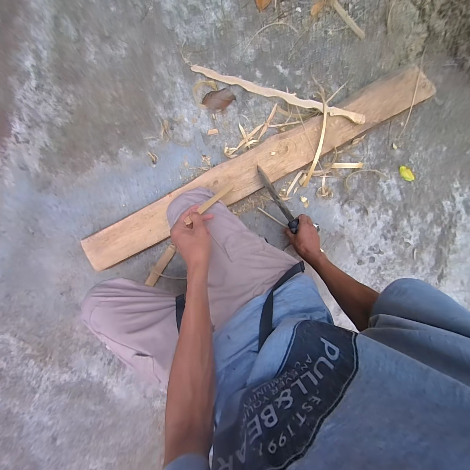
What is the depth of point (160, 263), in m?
0.72
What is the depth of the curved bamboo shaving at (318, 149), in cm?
63.1
